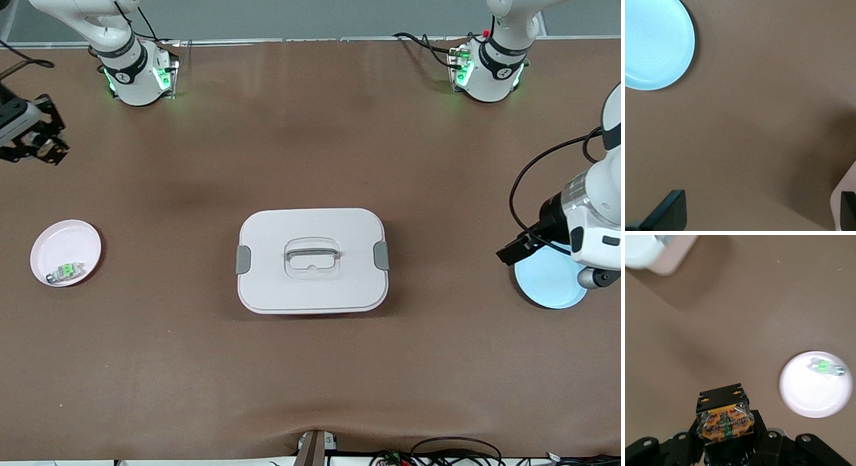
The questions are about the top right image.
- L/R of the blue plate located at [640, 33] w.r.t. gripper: left
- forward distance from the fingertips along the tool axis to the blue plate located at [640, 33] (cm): 31.4
